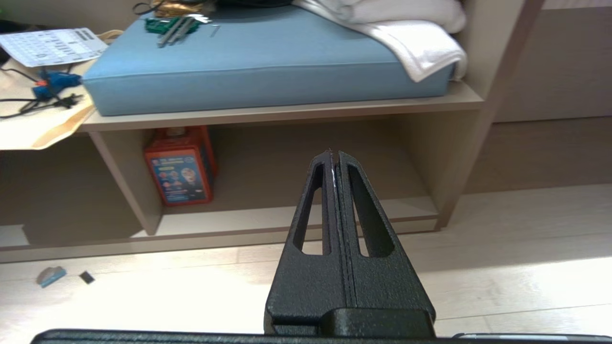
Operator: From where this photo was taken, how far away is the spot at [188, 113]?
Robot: Somewhere near 61.6 cm.
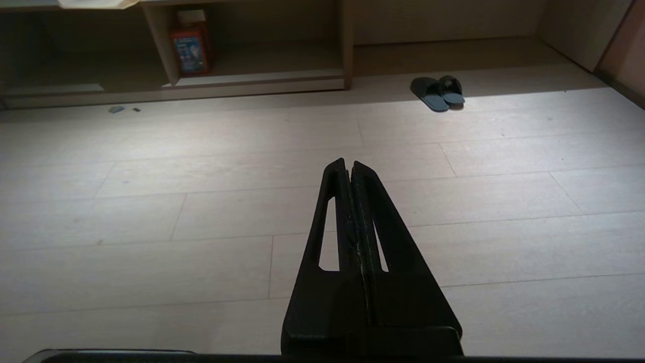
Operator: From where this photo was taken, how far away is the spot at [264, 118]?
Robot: Somewhere near 138.8 cm.
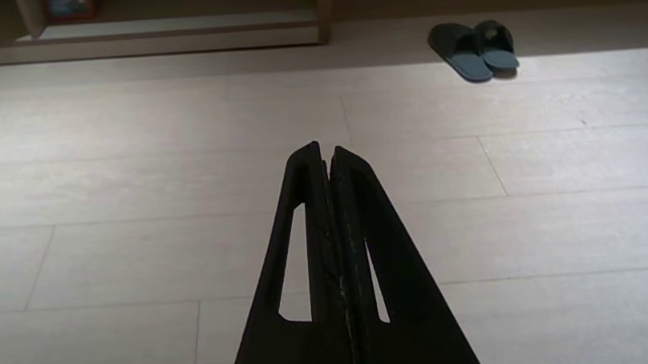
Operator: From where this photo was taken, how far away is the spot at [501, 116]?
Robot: Somewhere near 124.8 cm.
